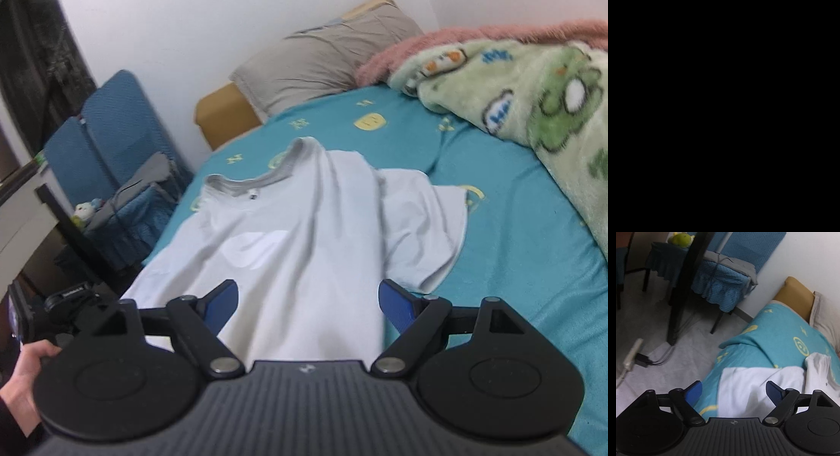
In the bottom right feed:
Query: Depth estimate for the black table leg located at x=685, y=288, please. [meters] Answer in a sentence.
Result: The z-distance from the camera to the black table leg located at x=685, y=288 is 0.431 m.
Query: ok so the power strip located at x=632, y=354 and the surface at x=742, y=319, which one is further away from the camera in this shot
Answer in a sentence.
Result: Between the power strip located at x=632, y=354 and the surface at x=742, y=319, the more distant from the lens is the surface at x=742, y=319.
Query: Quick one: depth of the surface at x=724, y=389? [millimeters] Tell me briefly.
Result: The depth of the surface at x=724, y=389 is 180 mm.
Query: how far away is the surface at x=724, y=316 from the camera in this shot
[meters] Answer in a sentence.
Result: The range from the camera to the surface at x=724, y=316 is 1.037 m.
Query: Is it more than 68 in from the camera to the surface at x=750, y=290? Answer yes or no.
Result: no
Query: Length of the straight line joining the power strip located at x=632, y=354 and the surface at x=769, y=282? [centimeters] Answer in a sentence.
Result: The segment joining the power strip located at x=632, y=354 and the surface at x=769, y=282 has a length of 98.9 cm.
